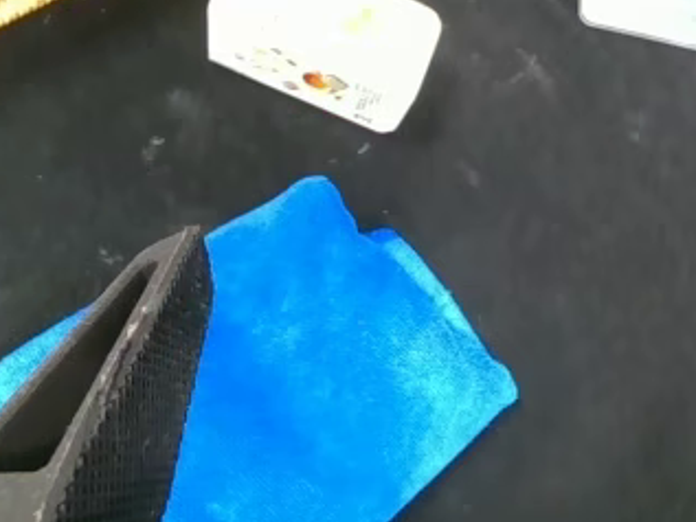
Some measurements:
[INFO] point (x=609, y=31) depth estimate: 13 inches.
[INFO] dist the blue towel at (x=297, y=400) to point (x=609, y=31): 9 inches.
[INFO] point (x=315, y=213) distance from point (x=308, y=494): 3 inches.
